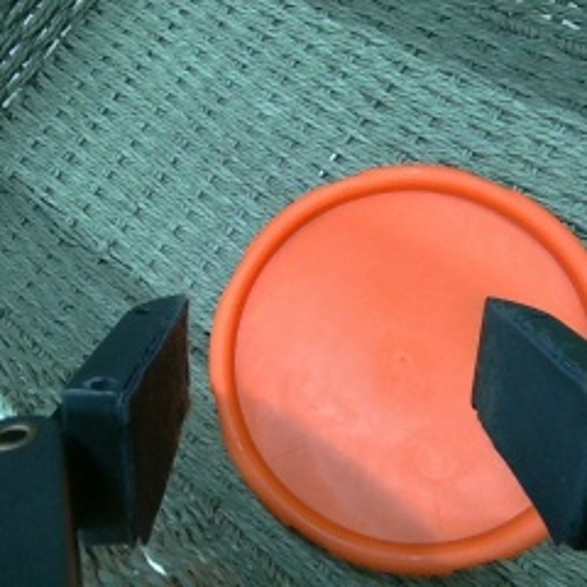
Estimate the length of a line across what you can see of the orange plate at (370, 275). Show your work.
Actual size ~ 14.8 cm
Edges: (323, 545), (491, 184)
Size in the image = sqrt((491 - 323)**2 + (545 - 184)**2) = 398 px
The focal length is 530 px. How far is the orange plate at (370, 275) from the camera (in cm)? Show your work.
Distance from the camera = focal length * actual size / size in the image = 530 * 14.8 / 398 = 19.7 cm
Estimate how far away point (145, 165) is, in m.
0.278
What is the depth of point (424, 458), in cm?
19.4
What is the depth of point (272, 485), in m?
0.197
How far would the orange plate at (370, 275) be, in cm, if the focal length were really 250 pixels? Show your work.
Distance from the camera = focal length * actual size / size in the image = 250 * 14.8 / 398 = 9.3 cm
